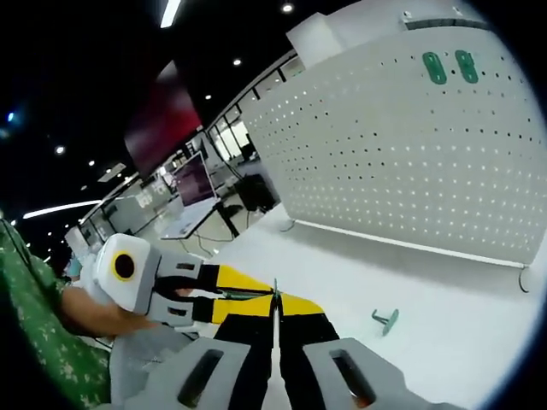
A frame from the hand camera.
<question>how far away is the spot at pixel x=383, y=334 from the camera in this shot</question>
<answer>Around 0.186 meters</answer>
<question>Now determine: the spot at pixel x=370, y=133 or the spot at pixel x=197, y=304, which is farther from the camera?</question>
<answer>The spot at pixel x=370, y=133</answer>
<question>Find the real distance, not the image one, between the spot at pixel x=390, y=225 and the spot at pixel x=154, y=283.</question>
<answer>Around 0.390 meters</answer>
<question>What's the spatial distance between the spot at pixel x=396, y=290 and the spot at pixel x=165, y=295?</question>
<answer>Around 0.331 meters</answer>
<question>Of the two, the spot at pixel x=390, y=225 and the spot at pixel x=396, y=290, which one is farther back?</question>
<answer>The spot at pixel x=390, y=225</answer>
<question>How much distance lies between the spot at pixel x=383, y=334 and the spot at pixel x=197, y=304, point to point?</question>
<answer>Around 0.255 meters</answer>
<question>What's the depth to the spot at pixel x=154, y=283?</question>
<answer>Around 0.139 meters</answer>
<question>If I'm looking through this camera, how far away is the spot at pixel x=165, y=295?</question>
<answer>Around 0.138 meters</answer>
